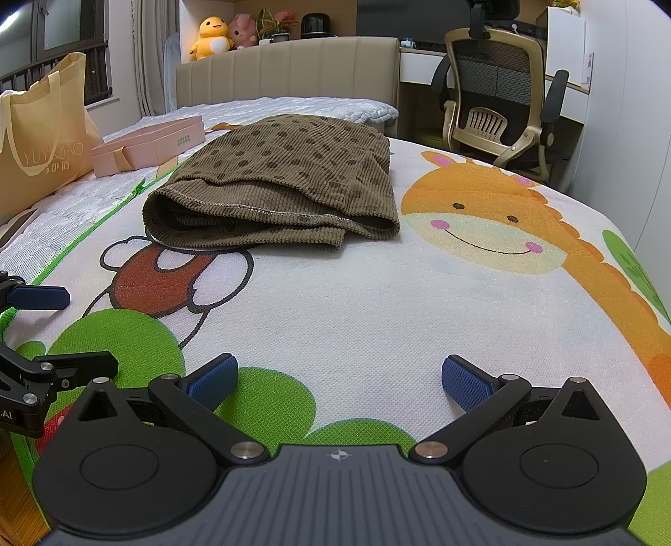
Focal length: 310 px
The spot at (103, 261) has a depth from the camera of 20 centimetres.
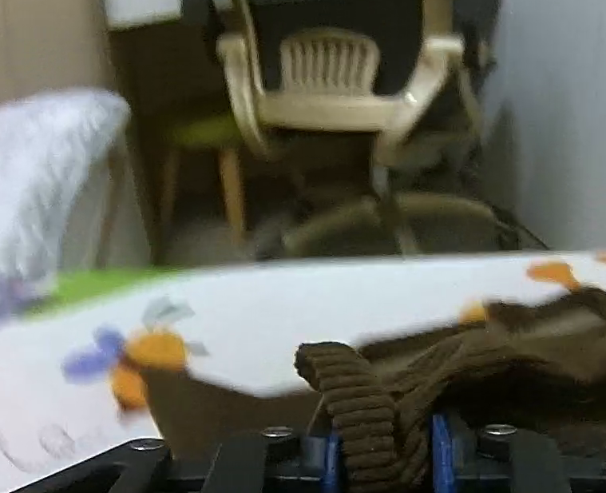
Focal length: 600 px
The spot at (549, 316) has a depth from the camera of 26 centimetres.
